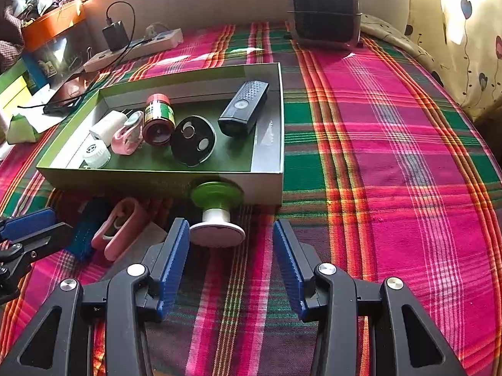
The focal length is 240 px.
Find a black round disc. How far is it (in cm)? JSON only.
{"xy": [193, 140], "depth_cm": 19.1}
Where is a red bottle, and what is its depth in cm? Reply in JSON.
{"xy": [158, 117], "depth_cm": 19.9}
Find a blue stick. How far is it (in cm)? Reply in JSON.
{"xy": [87, 228], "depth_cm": 15.5}
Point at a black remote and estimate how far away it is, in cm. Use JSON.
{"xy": [244, 108], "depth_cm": 19.9}
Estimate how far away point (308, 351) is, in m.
0.091
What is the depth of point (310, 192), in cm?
16.0
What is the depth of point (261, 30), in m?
0.430
